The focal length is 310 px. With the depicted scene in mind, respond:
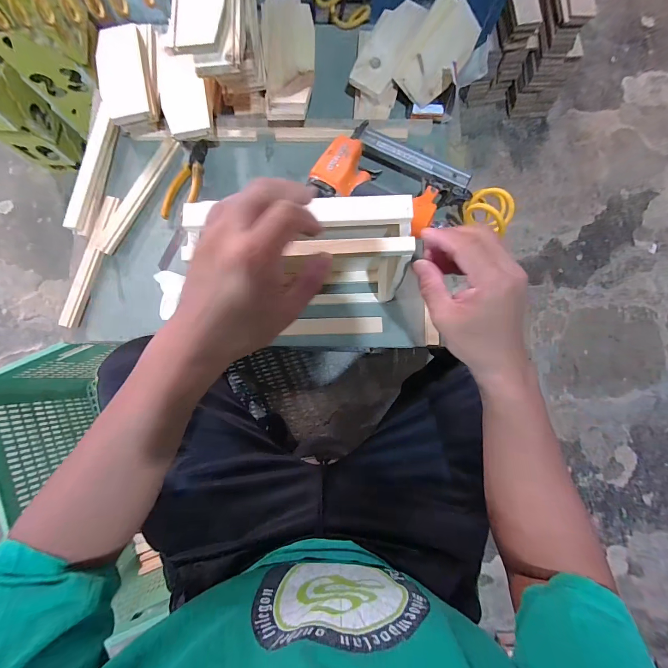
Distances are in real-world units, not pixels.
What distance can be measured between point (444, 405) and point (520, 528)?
200 mm

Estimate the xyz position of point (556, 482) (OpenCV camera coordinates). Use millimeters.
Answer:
(203, 135, 280)

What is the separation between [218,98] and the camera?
1.746ft

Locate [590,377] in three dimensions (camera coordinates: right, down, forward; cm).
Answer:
(78.1, 13.3, 93.5)

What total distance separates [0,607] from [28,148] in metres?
1.22

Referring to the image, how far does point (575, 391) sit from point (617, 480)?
267 millimetres

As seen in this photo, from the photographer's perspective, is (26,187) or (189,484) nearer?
(189,484)

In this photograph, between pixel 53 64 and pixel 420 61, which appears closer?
pixel 420 61

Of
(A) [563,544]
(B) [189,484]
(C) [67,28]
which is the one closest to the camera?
(A) [563,544]

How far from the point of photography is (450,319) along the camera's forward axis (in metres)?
0.27

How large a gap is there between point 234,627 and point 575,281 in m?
1.20

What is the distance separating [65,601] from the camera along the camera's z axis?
8.55 inches

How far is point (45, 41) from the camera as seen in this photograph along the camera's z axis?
27.42 inches

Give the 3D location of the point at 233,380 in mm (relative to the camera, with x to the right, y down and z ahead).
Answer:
(-308, 142, 939)

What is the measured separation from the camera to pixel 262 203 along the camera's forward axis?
208 mm

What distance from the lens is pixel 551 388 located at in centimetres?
92.5

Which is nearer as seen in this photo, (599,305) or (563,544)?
(563,544)

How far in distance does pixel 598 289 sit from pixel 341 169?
0.99 meters

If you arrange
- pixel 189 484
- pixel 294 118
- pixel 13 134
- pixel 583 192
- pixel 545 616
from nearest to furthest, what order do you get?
1. pixel 545 616
2. pixel 189 484
3. pixel 294 118
4. pixel 13 134
5. pixel 583 192

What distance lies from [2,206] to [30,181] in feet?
0.42

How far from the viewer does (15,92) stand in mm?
781

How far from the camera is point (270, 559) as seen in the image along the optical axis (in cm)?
36.9

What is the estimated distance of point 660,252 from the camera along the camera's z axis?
100.3cm
